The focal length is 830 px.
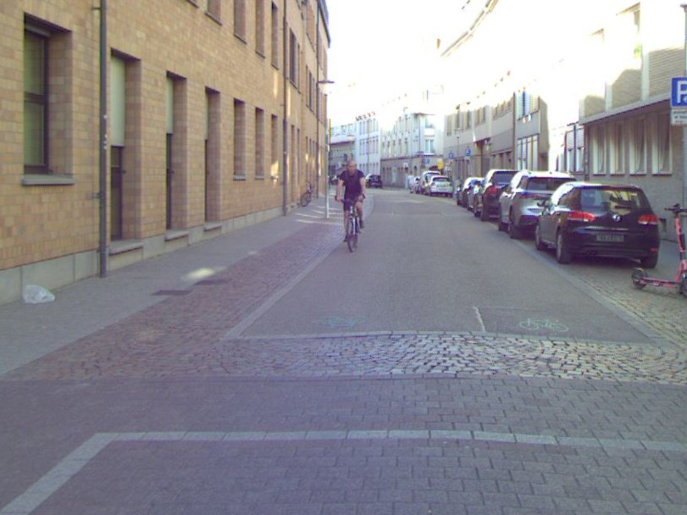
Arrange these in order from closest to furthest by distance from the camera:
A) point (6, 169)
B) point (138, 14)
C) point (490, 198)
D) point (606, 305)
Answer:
point (606, 305) < point (6, 169) < point (138, 14) < point (490, 198)

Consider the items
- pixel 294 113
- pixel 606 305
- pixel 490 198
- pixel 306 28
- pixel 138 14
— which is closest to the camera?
pixel 606 305

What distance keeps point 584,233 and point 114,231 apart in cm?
836

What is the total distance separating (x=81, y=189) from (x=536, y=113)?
26963mm

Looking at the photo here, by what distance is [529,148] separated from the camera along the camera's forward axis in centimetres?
3774

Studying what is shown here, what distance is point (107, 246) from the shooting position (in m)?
13.7

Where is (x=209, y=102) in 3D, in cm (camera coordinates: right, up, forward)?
(-338, 378, 2089)

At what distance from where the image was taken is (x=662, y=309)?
31.3ft

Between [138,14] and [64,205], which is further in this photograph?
[138,14]

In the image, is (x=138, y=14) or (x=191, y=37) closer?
(x=138, y=14)

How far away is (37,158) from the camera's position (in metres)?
11.9

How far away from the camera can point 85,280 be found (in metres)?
12.1

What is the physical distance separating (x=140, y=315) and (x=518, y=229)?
13759 millimetres

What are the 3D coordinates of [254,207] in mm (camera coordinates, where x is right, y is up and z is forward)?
(-2780, 1525, 26176)

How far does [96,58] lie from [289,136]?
23.3m

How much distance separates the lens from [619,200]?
14.5 metres

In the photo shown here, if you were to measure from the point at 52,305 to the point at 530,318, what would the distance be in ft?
18.0

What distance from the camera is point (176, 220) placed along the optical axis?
59.9 ft

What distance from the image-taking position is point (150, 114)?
1579cm

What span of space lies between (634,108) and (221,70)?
1108 cm

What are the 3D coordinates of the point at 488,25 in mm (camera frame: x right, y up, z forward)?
(9422, 14442, 52924)

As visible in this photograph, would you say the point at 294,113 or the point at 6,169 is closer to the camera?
the point at 6,169

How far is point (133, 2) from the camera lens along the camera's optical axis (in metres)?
14.7
